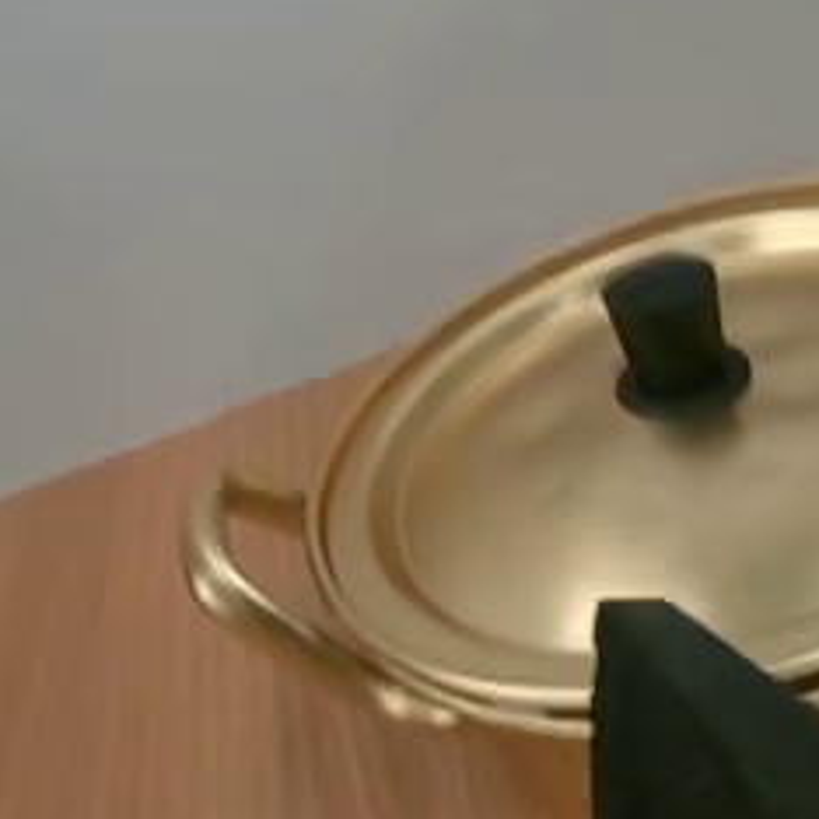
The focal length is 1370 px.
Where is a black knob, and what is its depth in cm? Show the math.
Position in the image: (684, 372)
Edges: (646, 265), (695, 414)
Size in the image = sqrt((695 - 646)**2 + (414 - 265)**2) = 157 px
Physical size ~ 3.1 cm
Depth = focal length * physical size / size in the image = 1370 * 3.1 / 157 = 27.1 cm
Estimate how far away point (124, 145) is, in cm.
47.0
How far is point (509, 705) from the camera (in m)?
0.22
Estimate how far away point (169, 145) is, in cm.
47.1
